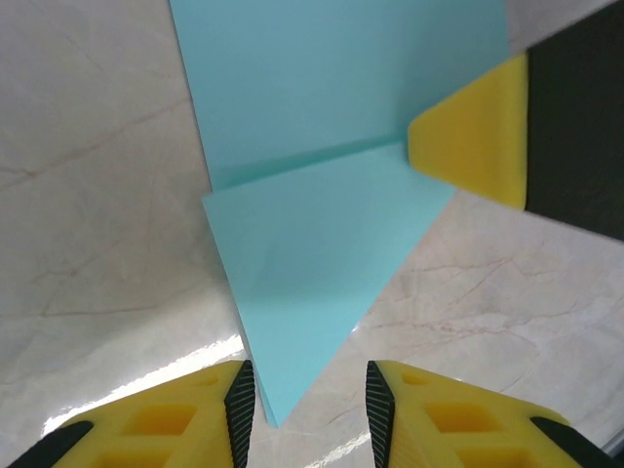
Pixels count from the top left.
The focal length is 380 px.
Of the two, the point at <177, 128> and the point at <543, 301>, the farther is the point at <543, 301>.
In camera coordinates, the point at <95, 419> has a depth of six centimetres.
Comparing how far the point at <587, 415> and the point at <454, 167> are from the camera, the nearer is the point at <454, 167>.
